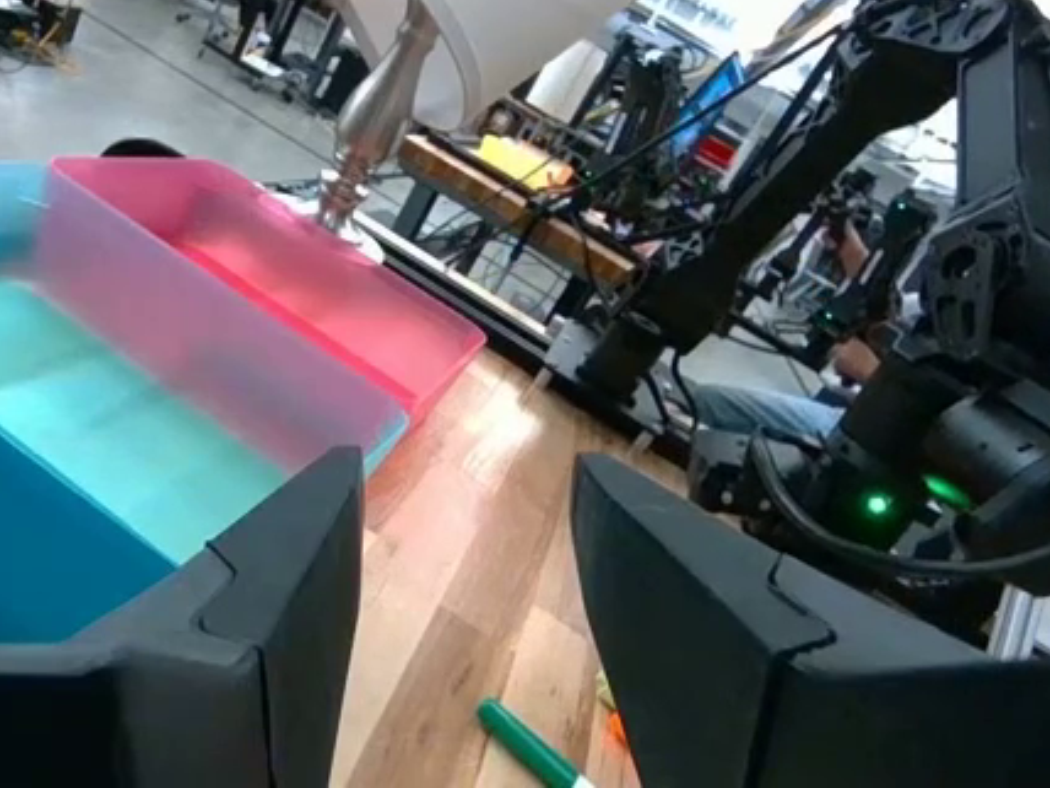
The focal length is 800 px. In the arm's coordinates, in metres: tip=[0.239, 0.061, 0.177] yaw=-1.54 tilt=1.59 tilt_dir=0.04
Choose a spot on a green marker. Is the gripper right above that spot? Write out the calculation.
Green marker: at (533, 752)
Going straight down, the gripper lands: below the picture
Error right in the picture ≈ 0.128 m
Error up in the picture ≈ 0.154 m
Picture right, in the arm's axes = (cos(yaw), sin(yaw)) = (cos(-1.54), sin(-1.54)) = (0.031, -1.000)
Picture up, in the arm's axes = (-sin(yaw), cos(yaw)) = (1.000, 0.031)
Move = error right × picture right + error up × picture up = 0.128 × (0.031, -1.000) + 0.154 × (1.000, 0.031) = (0.158, -0.123) m
New position = tip + move = (0.239, 0.061) + (0.158, -0.123) = (0.397, -0.062) m
Distance to move = √(0.158² + (-0.123)²) = 0.200 m
Lined up (within 0.02 m)? 0.200 ≥ 0.02, so no
